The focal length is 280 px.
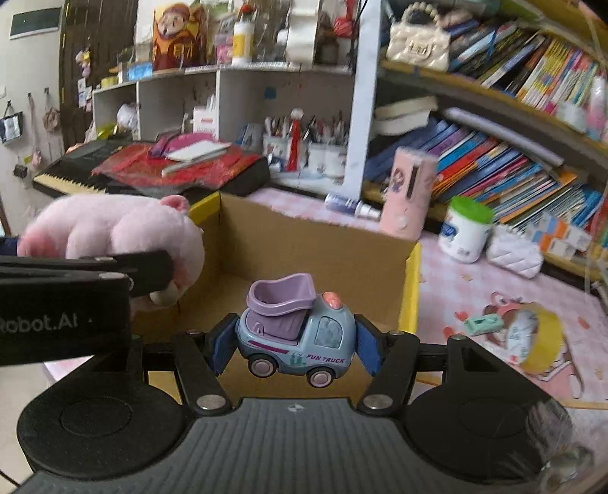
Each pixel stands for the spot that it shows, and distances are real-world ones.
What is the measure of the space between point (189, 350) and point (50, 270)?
5.2 centimetres

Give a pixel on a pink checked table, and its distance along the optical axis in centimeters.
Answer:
[474, 281], 41.1 centimeters

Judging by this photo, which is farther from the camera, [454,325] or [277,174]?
[277,174]

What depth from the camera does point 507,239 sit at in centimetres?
43.3

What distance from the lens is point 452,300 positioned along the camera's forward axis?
36.8cm

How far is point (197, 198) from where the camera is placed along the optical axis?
51.9 cm

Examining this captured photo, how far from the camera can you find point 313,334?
11.2 cm

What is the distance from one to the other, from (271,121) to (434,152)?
18.51 inches

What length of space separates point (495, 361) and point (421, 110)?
568 mm

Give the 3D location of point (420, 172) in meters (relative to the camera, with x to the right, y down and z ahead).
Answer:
(0.213, -0.133, 0.428)

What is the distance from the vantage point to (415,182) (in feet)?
1.436

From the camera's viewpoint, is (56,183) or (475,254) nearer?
(475,254)

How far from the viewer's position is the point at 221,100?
2.278ft

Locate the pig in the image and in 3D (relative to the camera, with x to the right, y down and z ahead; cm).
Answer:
(113,227), at (-8.5, -1.1, 11.5)

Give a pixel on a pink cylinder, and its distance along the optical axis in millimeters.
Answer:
(409,193), 452 millimeters

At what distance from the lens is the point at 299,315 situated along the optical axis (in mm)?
114

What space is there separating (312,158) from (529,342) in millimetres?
684

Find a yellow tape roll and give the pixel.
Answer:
[536,338]

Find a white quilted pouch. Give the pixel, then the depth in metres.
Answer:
[514, 250], 0.415 metres

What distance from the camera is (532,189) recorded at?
1.503 feet

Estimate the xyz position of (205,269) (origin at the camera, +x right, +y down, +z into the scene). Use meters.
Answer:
(-0.108, 0.022, 0.337)

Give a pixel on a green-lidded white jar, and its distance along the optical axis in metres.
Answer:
(465, 230), 0.425 metres

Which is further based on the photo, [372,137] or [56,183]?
[56,183]
